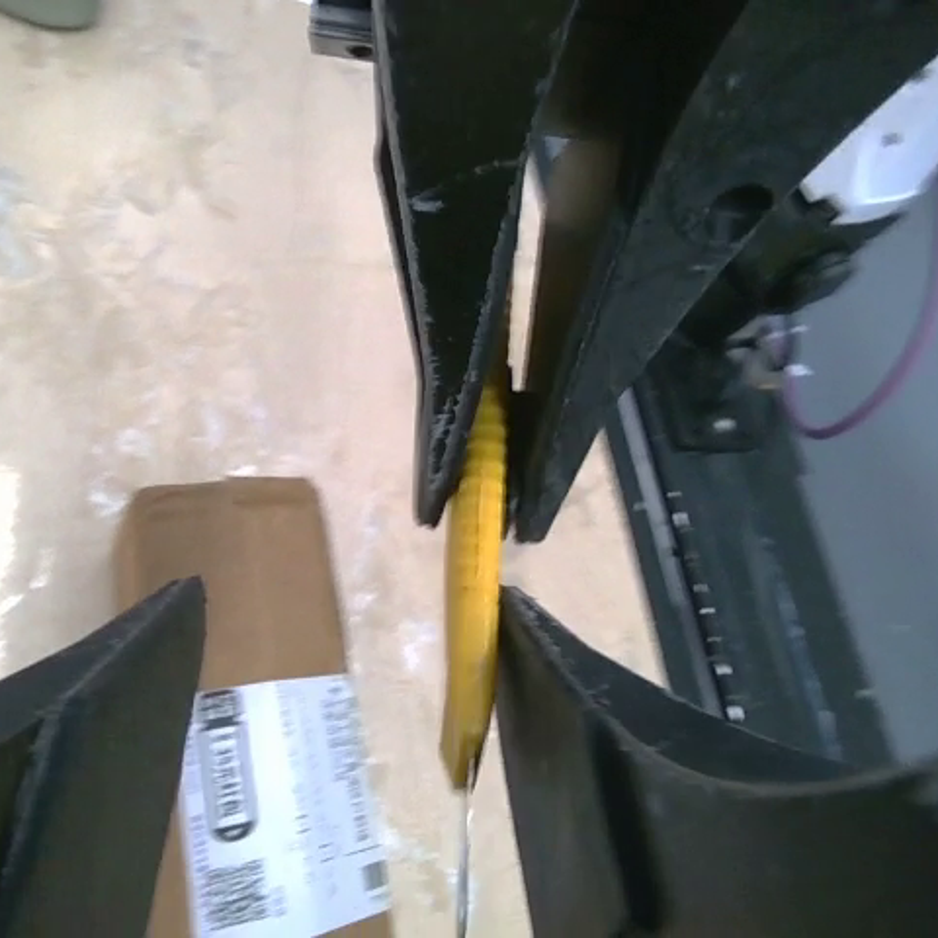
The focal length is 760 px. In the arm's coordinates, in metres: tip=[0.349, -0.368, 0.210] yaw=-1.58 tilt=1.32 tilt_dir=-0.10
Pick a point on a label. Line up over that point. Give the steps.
Label: at (284, 849)
Where the gripper would land: (239, 700)
Offset right in the picture ≈ 0.017 m
Offset up in the picture ≈ -0.044 m
Picture right, in the arm's axes = (cos(yaw), sin(yaw)) = (cos(-1.58), sin(-1.58)) = (-0.009, -1.000)
Picture up, in the arm's axes = (-sin(yaw), cos(yaw)) = (1.000, -0.009)
Move = offset right * picture right + offset up * picture up = 0.017 * (-0.009, -1.000) + (-0.044) * (1.000, -0.009) = (-0.044, -0.017) m
New position = tip + move = (0.349, -0.368) + (-0.044, -0.017) = (0.305, -0.385) m
Length of the move = sqrt((-0.044)^2 + (-0.017)^2) = 0.047 m
Already lined up (within 0.02 m)? 0.047 >= 0.02, so no
